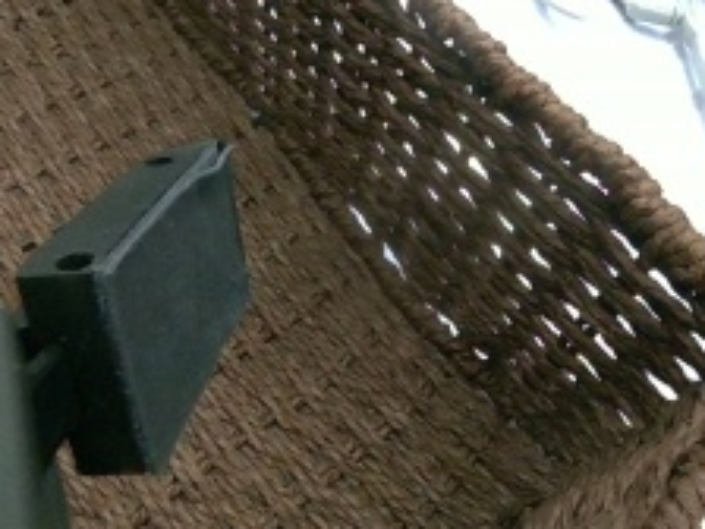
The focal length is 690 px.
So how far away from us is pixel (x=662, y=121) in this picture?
33.3 cm.
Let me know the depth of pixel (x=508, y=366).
22.6 cm or so.
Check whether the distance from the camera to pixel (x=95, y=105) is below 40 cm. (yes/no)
yes
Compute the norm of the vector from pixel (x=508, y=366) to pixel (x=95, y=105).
roughly 18.9 cm
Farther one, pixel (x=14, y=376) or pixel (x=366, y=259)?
Pixel (x=366, y=259), it's more distant.
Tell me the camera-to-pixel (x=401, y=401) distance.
Around 23.6 cm.
